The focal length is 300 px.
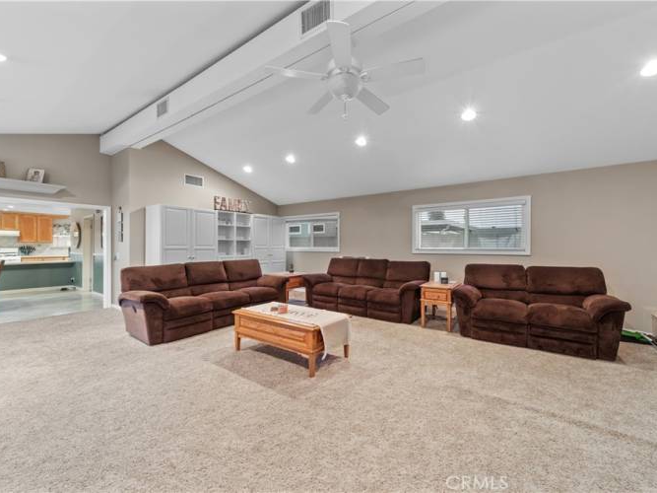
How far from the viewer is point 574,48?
254cm

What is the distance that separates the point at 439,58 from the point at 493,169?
95.1 inches

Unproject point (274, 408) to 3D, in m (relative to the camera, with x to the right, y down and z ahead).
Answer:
(-0.40, 1.23, 2.35)

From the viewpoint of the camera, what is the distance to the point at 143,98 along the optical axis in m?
4.53

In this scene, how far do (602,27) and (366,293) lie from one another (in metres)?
4.13

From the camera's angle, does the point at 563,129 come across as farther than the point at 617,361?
Yes

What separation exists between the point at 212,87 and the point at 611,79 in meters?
4.18

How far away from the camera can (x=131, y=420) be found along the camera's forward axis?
226cm

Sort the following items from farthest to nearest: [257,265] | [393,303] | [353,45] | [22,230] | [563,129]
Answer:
[22,230]
[257,265]
[393,303]
[563,129]
[353,45]

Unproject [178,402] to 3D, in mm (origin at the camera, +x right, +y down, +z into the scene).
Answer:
(-1158, 1222, 2488)

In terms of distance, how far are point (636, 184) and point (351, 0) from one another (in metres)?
4.40

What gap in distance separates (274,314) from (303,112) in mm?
2829

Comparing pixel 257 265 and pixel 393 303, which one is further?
pixel 257 265

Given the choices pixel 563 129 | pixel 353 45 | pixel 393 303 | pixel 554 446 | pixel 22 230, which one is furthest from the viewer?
pixel 22 230

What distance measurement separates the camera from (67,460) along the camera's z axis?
74.0 inches

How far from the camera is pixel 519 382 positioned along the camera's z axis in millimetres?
2631

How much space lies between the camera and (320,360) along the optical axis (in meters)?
3.27

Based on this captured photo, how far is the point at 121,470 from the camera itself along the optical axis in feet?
5.82

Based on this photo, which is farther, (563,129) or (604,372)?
(563,129)

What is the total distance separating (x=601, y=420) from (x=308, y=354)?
2301 mm

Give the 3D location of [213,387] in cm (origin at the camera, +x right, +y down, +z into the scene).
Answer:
(-98, 122, 271)

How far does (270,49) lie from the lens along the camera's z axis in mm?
2963

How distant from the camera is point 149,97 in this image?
451 cm
